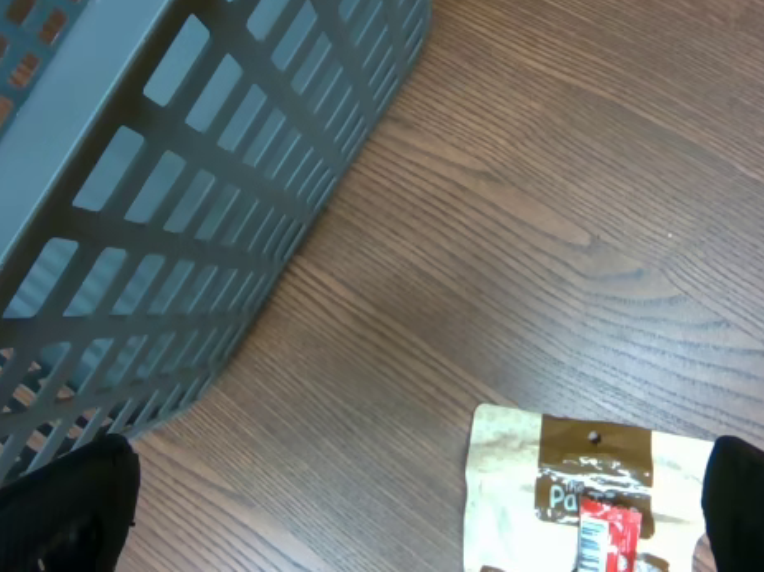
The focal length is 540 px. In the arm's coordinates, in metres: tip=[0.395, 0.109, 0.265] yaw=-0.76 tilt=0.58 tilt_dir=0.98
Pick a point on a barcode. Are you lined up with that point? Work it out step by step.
Barcode: pixel (594, 536)
Where the gripper would land: (456, 372)
Offset right in the image ~ 0.082 m
Offset up in the image ~ -0.092 m
Image right, in the arm's axes = (cos(yaw), sin(yaw)) = (cos(-0.76), sin(-0.76)) = (0.725, -0.689)
Image up, in the arm's axes = (-sin(yaw), cos(yaw)) = (0.689, 0.725)
Move = offset right * image right + offset up * image up = 0.082 * (0.725, -0.689) + (-0.092) * (0.689, 0.725) = (-0.004, -0.123) m
Target = tip + move = (0.395, 0.109) + (-0.004, -0.123) = (0.391, -0.014) m
Length of the move = sqrt((-0.004)**2 + (-0.123)**2) = 0.123 m
Lined up (within 0.02 m)? 0.123 >= 0.02, so no
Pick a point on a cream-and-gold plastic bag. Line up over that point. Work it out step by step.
Cream-and-gold plastic bag: pixel (547, 459)
Where the gripper would land: (456, 372)
Offset right in the image ~ 0.058 m
Offset up in the image ~ -0.052 m
Image right, in the arm's axes = (cos(yaw), sin(yaw)) = (cos(-0.76), sin(-0.76)) = (0.725, -0.689)
Image up, in the arm's axes = (-sin(yaw), cos(yaw)) = (0.689, 0.725)
Move = offset right * image right + offset up * image up = 0.058 * (0.725, -0.689) + (-0.052) * (0.689, 0.725) = (0.006, -0.078) m
Target = tip + move = (0.395, 0.109) + (0.006, -0.078) = (0.401, 0.031) m
Length of the move = sqrt(0.006**2 + (-0.078)**2) = 0.078 m
Lined up before the move (within 0.02 m)? 0.078 >= 0.02, so no
